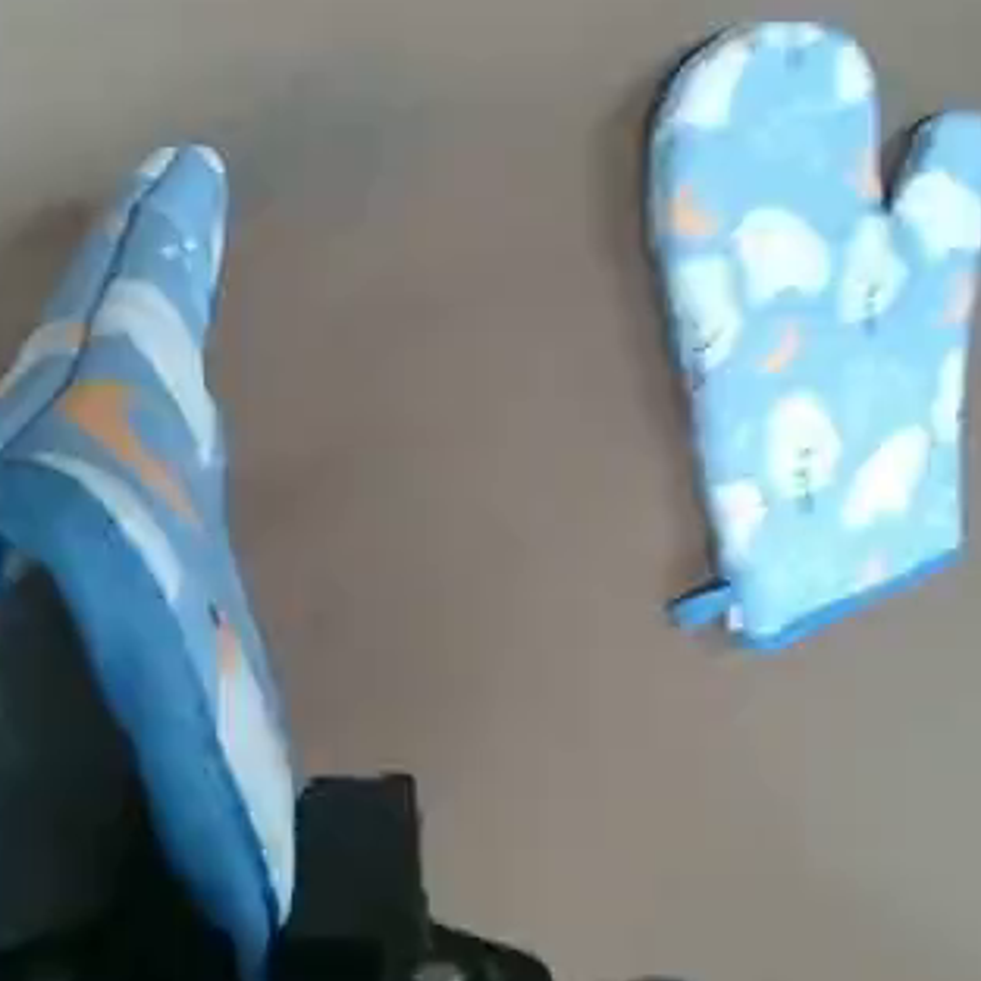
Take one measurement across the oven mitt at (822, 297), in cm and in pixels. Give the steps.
Physical size ~ 25.5 cm
Edges: (822, 29), (822, 625)
Apparent size = 625 - 29 = 596 px
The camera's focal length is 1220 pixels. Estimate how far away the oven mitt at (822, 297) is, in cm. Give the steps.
Depth = focal length * physical size / apparent size = 1220 * 25.5 / 596 = 52.2 cm
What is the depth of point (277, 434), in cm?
44.2
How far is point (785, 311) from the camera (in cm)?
49.1
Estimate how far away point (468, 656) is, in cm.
50.0
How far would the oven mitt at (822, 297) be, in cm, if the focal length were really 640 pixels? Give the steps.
Depth = focal length * physical size / apparent size = 640 * 25.5 / 596 = 27.4 cm
